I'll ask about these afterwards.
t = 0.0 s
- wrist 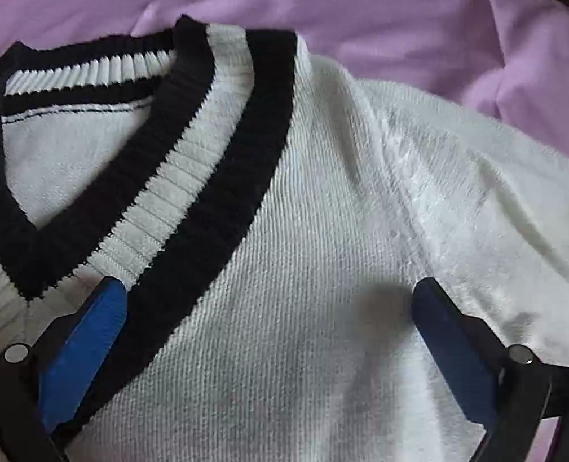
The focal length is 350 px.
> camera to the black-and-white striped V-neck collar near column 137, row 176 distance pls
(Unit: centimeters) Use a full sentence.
Seen from the camera, the black-and-white striped V-neck collar near column 137, row 176 lies at a depth of 12.7 cm.
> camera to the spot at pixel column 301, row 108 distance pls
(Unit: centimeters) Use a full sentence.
The z-distance from the camera to the spot at pixel column 301, row 108 is 13.8 cm.
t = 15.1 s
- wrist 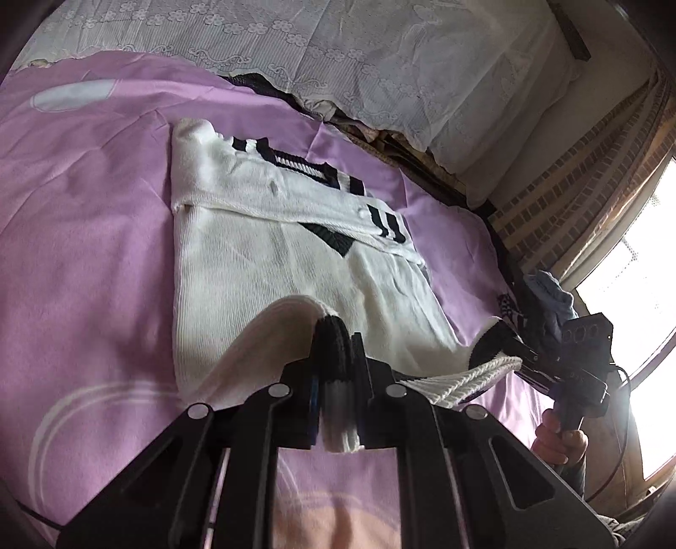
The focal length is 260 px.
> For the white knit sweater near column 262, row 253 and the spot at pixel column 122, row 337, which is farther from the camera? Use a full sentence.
Between the white knit sweater near column 262, row 253 and the spot at pixel column 122, row 337, the object deeper in the scene is the white knit sweater near column 262, row 253.
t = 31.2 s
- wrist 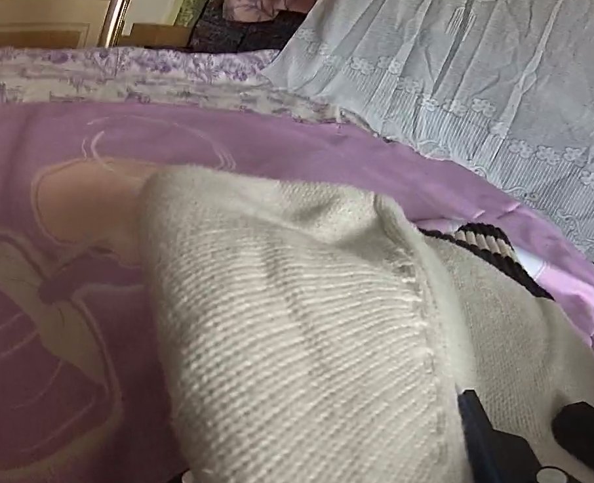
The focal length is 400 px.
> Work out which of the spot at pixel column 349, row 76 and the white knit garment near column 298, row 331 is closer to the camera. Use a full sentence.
Between the spot at pixel column 349, row 76 and the white knit garment near column 298, row 331, the lens is nearest to the white knit garment near column 298, row 331.
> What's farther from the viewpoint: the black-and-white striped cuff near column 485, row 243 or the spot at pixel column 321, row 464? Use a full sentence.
Out of the black-and-white striped cuff near column 485, row 243 and the spot at pixel column 321, row 464, the one further from the camera is the black-and-white striped cuff near column 485, row 243.
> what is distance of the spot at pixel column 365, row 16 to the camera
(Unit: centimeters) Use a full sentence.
The camera is separated from the spot at pixel column 365, row 16 by 79.0 cm.
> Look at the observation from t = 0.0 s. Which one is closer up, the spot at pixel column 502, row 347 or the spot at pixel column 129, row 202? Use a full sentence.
Weighing the spot at pixel column 502, row 347 against the spot at pixel column 129, row 202 for camera distance, the nearer is the spot at pixel column 502, row 347.
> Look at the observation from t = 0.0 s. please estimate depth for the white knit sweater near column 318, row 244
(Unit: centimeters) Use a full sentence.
From where the picture was taken, the white knit sweater near column 318, row 244 is about 11.9 cm away.
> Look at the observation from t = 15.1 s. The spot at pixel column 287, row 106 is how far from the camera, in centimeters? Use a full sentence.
The distance from the camera to the spot at pixel column 287, row 106 is 50.5 cm.
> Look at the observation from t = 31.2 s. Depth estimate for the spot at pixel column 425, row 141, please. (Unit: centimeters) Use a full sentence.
The spot at pixel column 425, row 141 is at a depth of 79.1 cm.
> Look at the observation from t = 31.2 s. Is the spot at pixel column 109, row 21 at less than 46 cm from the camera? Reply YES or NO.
NO.
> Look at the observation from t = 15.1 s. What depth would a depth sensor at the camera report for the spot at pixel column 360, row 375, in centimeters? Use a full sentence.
Seen from the camera, the spot at pixel column 360, row 375 lies at a depth of 8.9 cm.
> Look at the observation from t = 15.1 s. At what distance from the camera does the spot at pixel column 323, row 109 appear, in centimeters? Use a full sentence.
The z-distance from the camera to the spot at pixel column 323, row 109 is 62.0 cm.
